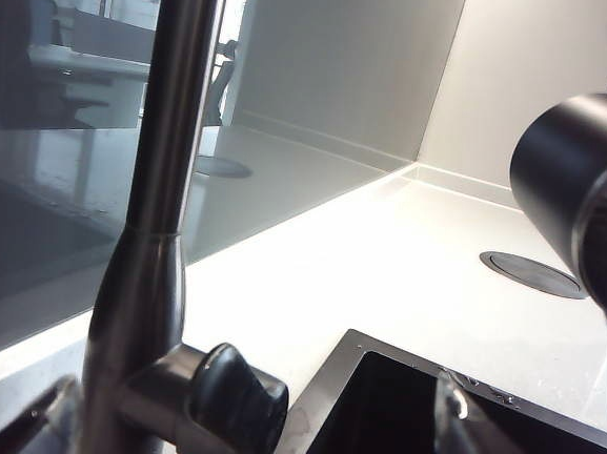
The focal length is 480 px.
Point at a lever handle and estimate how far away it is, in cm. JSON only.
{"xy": [210, 396], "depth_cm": 16.9}
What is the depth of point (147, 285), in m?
0.197
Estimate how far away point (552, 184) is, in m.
0.226
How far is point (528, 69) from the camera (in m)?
1.249
